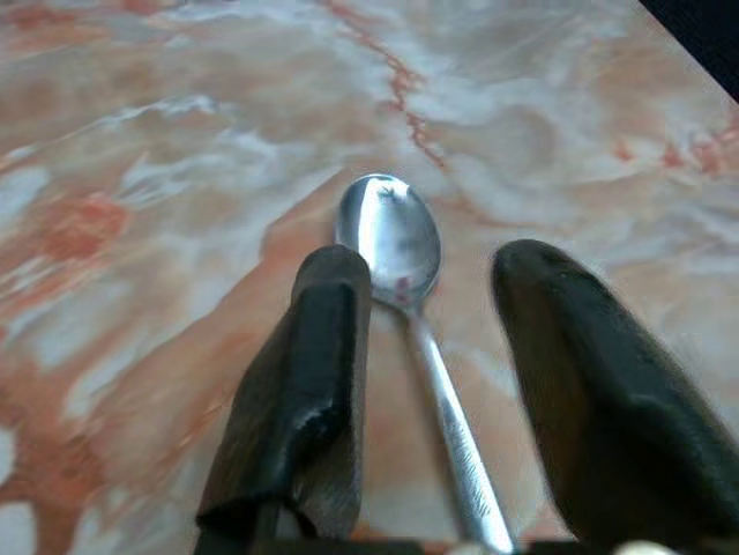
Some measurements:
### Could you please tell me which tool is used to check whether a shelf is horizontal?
A spirit level

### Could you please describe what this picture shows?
Two dark gripper fingers reach over a shiny metal spoon lying on a surface with a marbled pattern of pinkish-orange, white and grey.

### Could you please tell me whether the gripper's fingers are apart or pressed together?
The gripper's fingers are apart.

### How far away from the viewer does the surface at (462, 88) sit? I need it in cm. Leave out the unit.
26.5

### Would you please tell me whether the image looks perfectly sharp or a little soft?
The image looks a little soft.

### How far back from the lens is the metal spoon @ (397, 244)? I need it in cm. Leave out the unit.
16.8

